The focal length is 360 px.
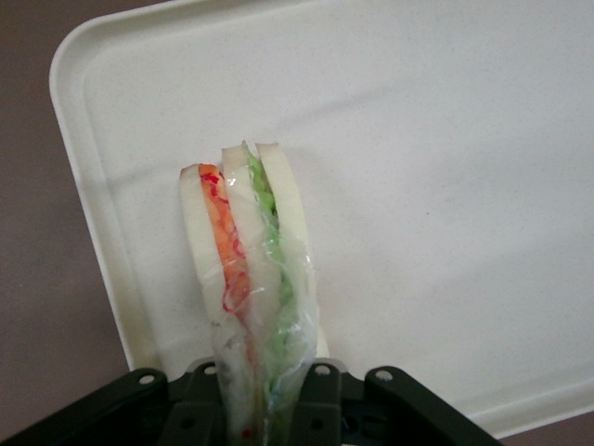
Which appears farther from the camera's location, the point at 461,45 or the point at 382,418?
the point at 461,45

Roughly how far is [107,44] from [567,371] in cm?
31.6

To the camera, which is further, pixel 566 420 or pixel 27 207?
pixel 566 420

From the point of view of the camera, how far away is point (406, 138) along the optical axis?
7.90 inches

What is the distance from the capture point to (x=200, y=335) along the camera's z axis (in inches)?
7.72

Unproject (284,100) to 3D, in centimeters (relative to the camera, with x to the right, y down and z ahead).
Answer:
(-0.8, -6.9, 19.6)

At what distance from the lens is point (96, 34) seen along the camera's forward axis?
185mm

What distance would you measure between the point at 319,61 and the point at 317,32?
0.052 ft

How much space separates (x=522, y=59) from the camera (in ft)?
0.669

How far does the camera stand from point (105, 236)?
0.620 feet

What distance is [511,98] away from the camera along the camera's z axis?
0.204 m

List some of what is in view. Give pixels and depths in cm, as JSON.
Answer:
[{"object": "sandwich", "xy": [247, 261], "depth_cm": 13.0}, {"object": "tray", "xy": [445, 186], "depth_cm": 20.3}]

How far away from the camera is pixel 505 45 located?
20.3cm

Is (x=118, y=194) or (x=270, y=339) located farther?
(x=118, y=194)

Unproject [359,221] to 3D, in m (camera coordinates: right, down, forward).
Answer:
(0.033, -0.004, 0.200)

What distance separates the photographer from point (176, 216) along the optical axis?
0.194 meters

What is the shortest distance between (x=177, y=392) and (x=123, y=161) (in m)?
0.132

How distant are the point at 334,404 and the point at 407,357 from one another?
0.125m
